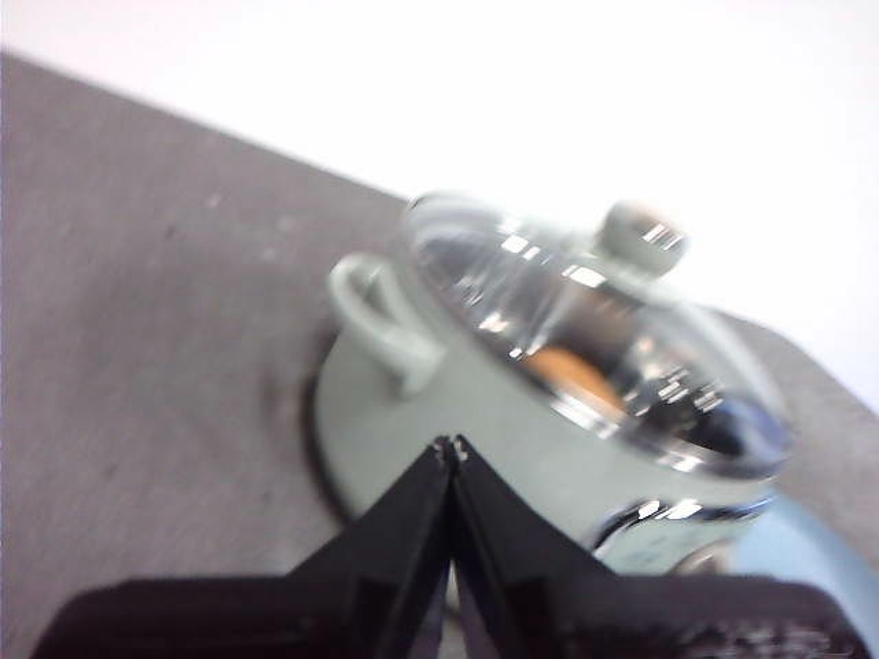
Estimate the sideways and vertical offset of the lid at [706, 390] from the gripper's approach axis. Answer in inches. Shift 6.4 in to the right and 4.1 in down.
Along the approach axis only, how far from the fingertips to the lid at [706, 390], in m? 0.244 m in the pointing direction.
